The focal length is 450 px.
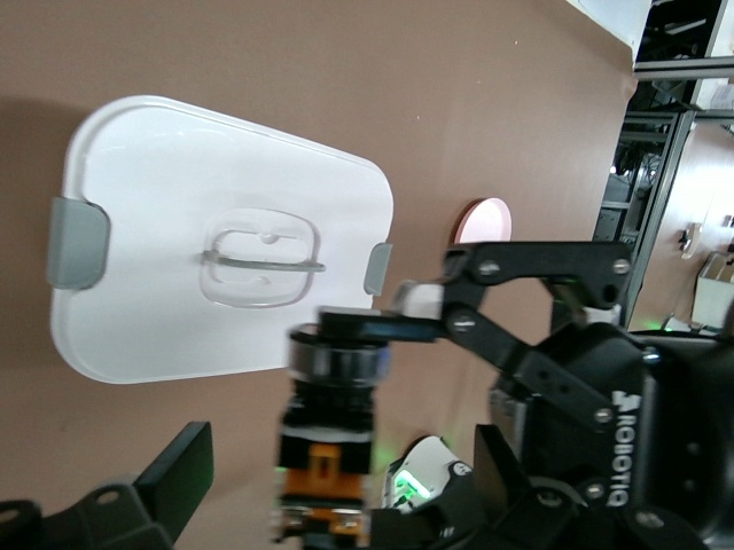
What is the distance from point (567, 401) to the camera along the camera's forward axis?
168 mm

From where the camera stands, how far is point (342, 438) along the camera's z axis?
0.150m

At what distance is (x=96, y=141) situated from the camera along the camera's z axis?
0.309 m

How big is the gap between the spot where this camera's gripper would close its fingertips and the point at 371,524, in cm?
3.2

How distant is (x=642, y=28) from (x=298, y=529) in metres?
1.476

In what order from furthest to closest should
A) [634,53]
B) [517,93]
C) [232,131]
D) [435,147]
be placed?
1. [634,53]
2. [517,93]
3. [435,147]
4. [232,131]

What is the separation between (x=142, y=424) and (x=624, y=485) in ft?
1.821

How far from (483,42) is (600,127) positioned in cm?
56.5

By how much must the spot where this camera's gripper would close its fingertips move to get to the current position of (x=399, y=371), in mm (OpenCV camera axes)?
(68, 120, 718)

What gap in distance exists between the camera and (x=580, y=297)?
189 millimetres

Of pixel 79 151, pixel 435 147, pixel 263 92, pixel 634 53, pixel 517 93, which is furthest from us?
pixel 634 53

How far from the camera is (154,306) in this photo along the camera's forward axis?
0.368 meters

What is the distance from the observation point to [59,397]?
1.585 feet

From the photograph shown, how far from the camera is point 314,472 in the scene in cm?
14.8

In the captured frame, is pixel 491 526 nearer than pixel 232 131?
Yes

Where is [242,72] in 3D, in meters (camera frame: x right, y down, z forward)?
(-0.149, -0.241, 0.513)

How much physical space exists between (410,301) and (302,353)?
4.4 centimetres

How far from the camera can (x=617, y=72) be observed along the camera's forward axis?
113.8 centimetres

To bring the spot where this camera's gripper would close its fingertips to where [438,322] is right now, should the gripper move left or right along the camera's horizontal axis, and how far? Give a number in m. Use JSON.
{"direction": "right", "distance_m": 0.036}

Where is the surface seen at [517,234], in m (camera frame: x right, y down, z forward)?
(0.342, -0.106, 1.033)

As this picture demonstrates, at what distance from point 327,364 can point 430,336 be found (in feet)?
0.130

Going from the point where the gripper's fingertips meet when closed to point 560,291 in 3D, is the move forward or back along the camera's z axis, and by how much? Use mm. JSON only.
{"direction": "forward", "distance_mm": 31}

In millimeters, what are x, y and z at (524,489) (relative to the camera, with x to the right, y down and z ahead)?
(39, 54, 113)

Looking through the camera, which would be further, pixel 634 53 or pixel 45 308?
pixel 634 53

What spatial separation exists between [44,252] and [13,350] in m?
0.104

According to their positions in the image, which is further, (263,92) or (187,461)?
(263,92)

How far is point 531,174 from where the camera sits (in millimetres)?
1000
